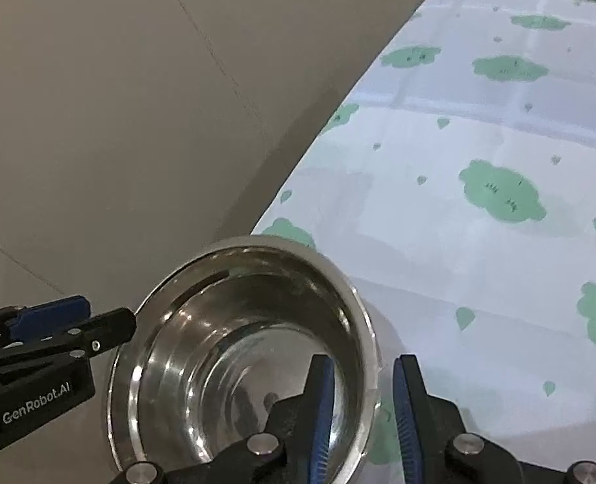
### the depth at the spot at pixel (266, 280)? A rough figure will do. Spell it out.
Twenty-four centimetres.

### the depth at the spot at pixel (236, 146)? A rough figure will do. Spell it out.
Sixty-three centimetres.

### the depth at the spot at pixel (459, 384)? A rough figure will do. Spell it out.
Twenty centimetres.

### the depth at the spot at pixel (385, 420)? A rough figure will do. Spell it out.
Twenty centimetres.

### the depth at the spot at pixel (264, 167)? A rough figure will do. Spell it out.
Sixty-nine centimetres.

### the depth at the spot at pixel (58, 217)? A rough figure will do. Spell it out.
Forty-two centimetres.

